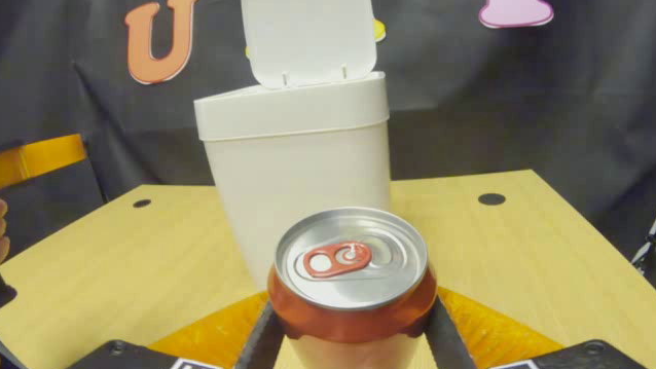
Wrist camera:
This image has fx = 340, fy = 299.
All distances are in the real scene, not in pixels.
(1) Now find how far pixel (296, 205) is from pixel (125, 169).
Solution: 93.1 centimetres
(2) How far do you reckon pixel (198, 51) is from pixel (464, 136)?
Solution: 71.3 centimetres
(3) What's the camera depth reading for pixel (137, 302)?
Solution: 40.3 centimetres
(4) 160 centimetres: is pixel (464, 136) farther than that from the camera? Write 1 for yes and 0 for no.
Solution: 0
